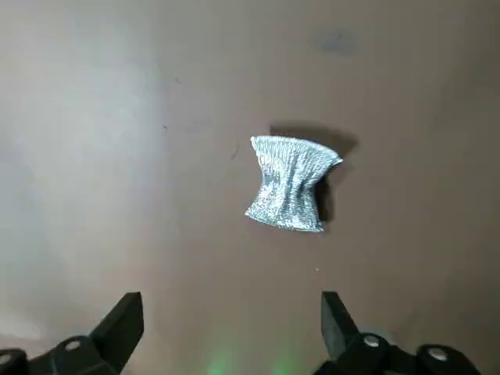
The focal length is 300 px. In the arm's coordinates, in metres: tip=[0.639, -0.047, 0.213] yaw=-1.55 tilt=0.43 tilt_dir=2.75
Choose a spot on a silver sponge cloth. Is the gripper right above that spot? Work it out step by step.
Silver sponge cloth: pixel (292, 163)
Spot straight below the gripper: (276, 151)
Offset right in the image ≈ 0.019 m
Offset up in the image ≈ -0.011 m
Image right, in the arm's axes = (cos(yaw), sin(yaw)) = (cos(-1.55), sin(-1.55)) = (0.021, -1.000)
Image up, in the arm's axes = (-sin(yaw), cos(yaw)) = (1.000, 0.021)
Move = offset right × image right + offset up × image up = 0.019 × (0.021, -1.000) + (-0.011) × (1.000, 0.021) = (-0.011, -0.019) m
Target = tip + move = (0.639, -0.047) + (-0.011, -0.019) = (0.628, -0.066) m
Distance to move = √((-0.011)² + (-0.019)²) = 0.022 m
Lined up (within 0.02 m)? 0.022 ≥ 0.02, so no
